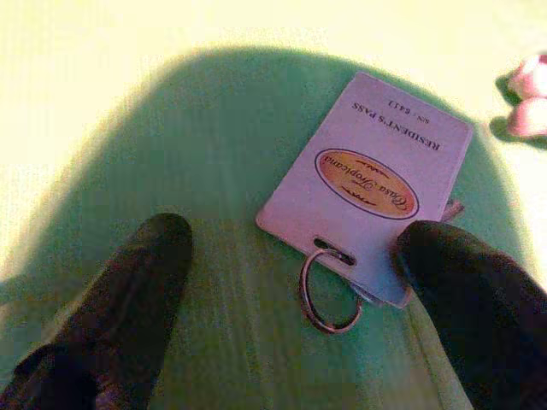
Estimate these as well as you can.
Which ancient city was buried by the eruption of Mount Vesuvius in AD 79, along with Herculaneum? Pompeii
Distance of the pass card at (x=367, y=181) from camera < 60 mm? (Y/N) N
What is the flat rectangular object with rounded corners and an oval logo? A resident's pass card
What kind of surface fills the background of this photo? It is a pale greenish surface with a large shadow across it.
What's the z-distance of the point at (x=132, y=190) from the camera? roughly 113 mm
How far is it from the point at (x=444, y=356) over to the pass card at (x=367, y=181)? roughly 59 mm
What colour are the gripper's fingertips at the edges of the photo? The gripper's fingertips are black.
